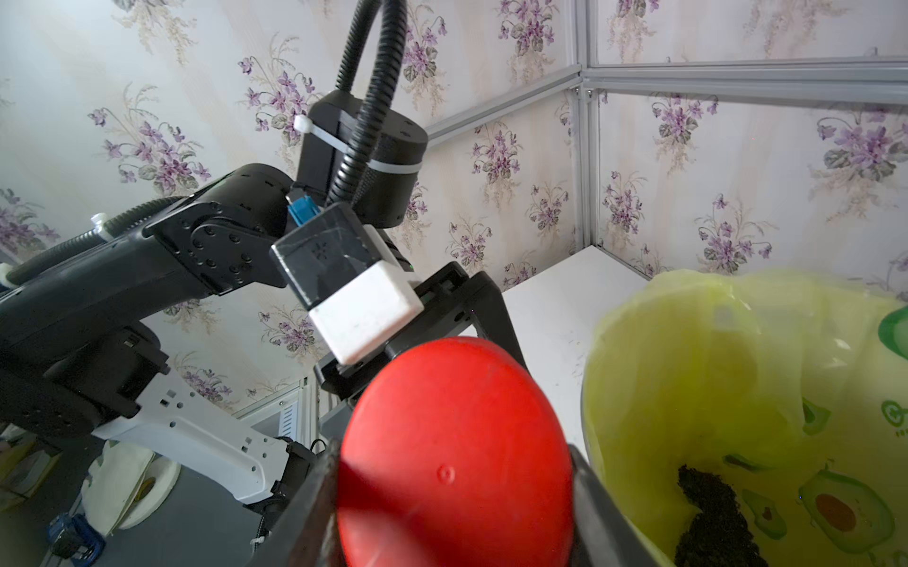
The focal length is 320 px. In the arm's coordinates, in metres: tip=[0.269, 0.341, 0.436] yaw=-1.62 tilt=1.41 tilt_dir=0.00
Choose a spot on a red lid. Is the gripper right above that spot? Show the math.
Red lid: pixel (455, 477)
Where the gripper would land: (459, 463)
Offset right in the picture ≈ 0.003 m
Offset up in the picture ≈ -0.012 m
Picture right, in the arm's axes = (cos(yaw), sin(yaw)) = (cos(-1.62), sin(-1.62)) = (-0.049, -0.999)
Picture up, in the arm's axes = (-sin(yaw), cos(yaw)) = (0.999, -0.049)
Move = offset right × picture right + offset up × picture up = 0.003 × (-0.049, -0.999) + (-0.012) × (0.999, -0.049) = (-0.012, -0.002) m
Goal = tip + move = (0.269, 0.341) + (-0.012, -0.002) = (0.257, 0.339) m
Length of the move = √((-0.012)² + (-0.002)²) = 0.012 m
Lined up (within 0.02 m)? 0.012 < 0.02, so yes
